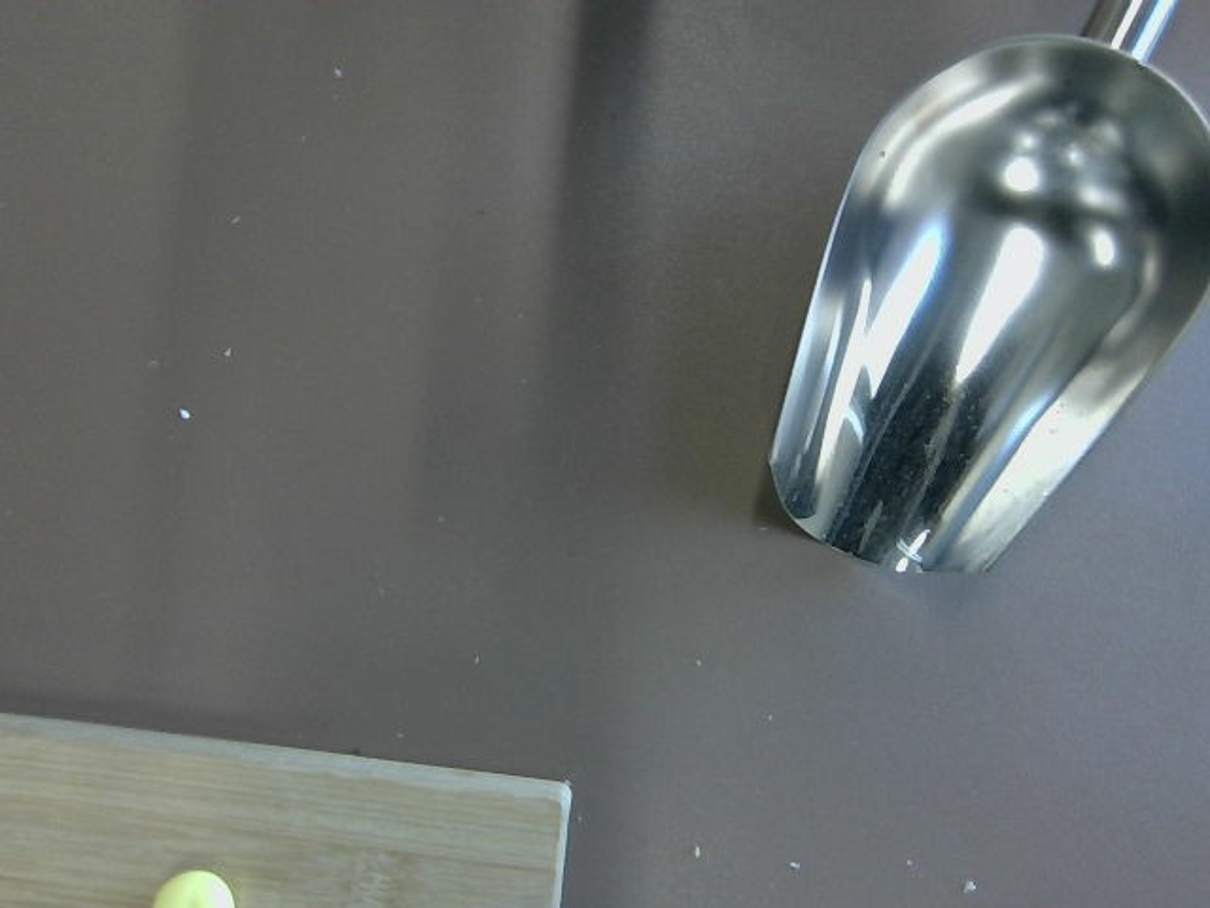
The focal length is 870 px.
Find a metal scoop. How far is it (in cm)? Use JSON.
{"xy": [1018, 256], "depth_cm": 25.0}
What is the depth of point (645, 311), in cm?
27.7
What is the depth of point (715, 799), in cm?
26.8
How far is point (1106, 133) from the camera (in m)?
0.24
